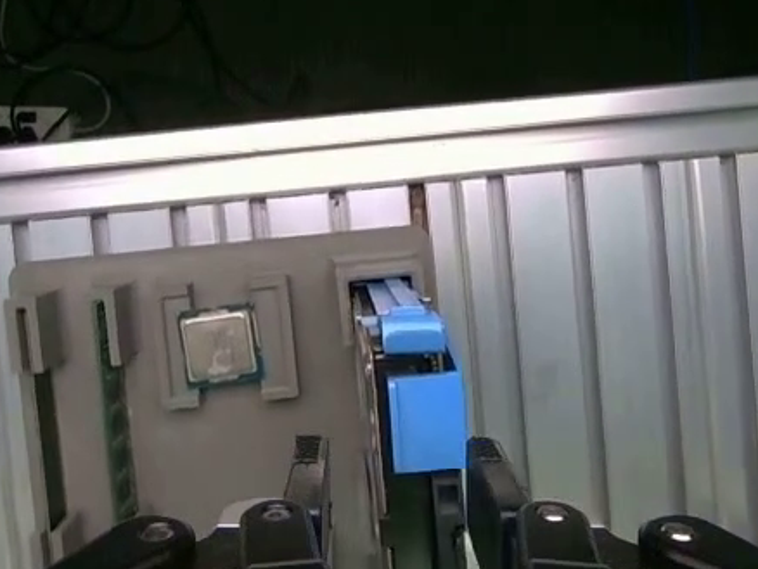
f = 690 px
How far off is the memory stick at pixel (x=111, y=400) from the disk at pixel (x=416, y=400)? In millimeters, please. around 189 mm
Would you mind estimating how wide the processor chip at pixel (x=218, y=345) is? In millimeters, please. around 36 mm
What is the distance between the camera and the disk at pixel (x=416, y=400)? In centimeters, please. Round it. around 18 cm
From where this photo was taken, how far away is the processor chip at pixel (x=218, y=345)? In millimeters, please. around 321 mm
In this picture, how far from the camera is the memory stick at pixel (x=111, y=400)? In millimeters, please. around 316 mm
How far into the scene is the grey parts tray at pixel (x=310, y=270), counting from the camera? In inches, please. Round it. around 13 in
